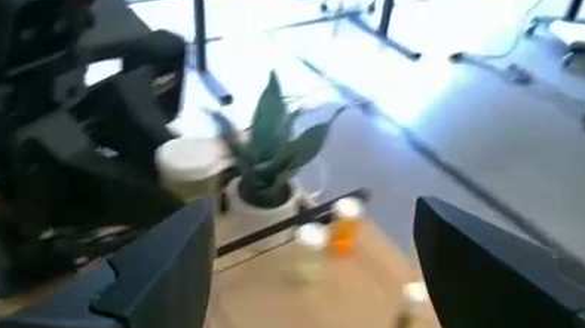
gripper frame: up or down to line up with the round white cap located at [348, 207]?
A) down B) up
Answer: A
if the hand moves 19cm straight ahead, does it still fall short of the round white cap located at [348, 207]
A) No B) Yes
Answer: B
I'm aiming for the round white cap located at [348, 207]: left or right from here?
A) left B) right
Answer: B
